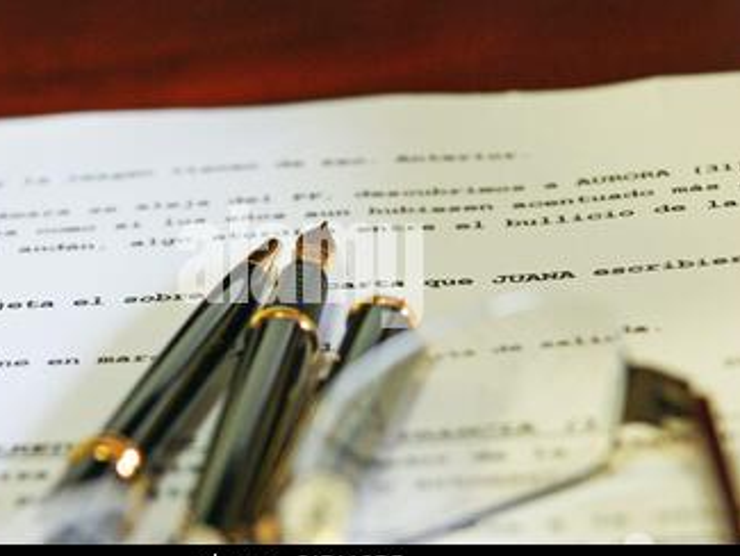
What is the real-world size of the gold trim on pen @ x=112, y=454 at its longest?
Best guess, 1.1 cm.
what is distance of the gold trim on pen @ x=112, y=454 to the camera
I'd say 30.2 cm.
